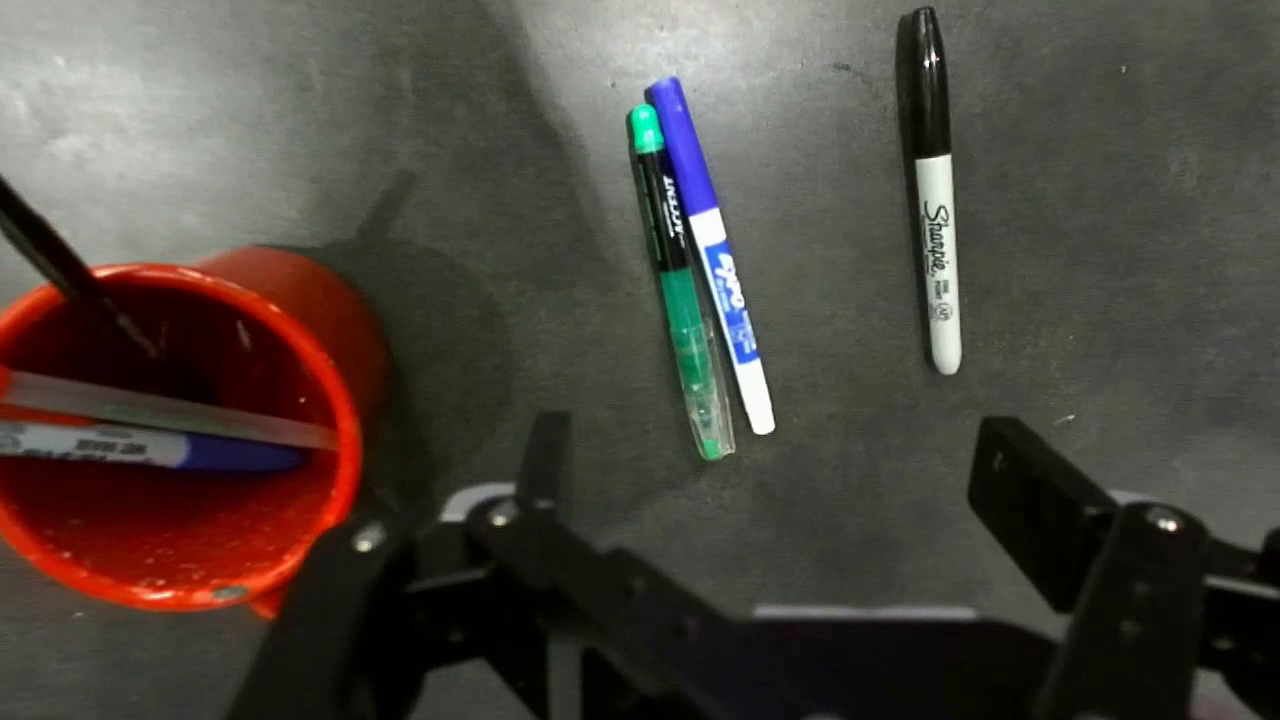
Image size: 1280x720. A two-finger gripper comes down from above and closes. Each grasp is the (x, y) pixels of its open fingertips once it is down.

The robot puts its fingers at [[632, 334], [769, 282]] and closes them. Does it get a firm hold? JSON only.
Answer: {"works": true}

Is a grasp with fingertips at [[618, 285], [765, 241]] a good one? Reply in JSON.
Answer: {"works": true}

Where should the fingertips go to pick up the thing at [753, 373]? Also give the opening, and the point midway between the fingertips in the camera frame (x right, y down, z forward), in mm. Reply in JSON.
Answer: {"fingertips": [[631, 301], [759, 262]], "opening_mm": 50, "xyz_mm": [20, -29, 270]}

